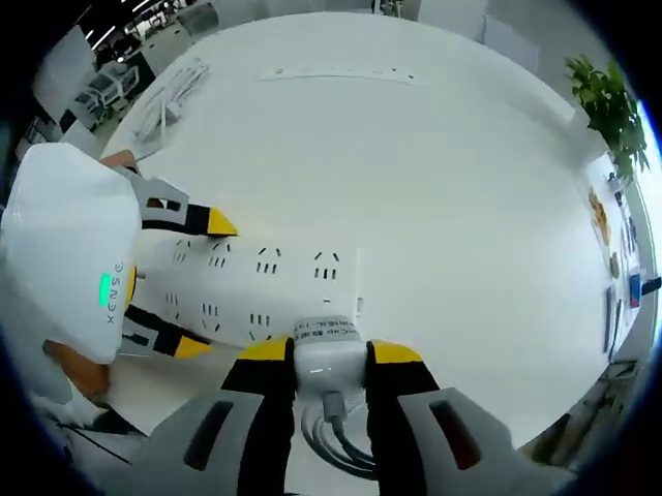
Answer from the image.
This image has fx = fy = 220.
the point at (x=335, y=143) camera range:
22.5 centimetres
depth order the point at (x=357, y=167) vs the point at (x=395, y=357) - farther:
The point at (x=357, y=167)
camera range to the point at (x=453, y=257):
18.6 centimetres
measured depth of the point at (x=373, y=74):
27.1 centimetres
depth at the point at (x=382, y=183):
20.9 centimetres
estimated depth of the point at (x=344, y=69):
27.7 centimetres
